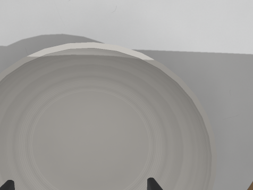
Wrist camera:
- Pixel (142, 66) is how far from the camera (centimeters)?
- About 15.8 centimeters
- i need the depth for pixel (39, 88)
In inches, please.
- About 6.7 inches
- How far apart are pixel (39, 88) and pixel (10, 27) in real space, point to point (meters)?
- About 0.044 meters
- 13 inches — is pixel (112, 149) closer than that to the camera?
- Yes
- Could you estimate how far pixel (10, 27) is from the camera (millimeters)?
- About 171 millimeters
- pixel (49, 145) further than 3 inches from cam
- Yes
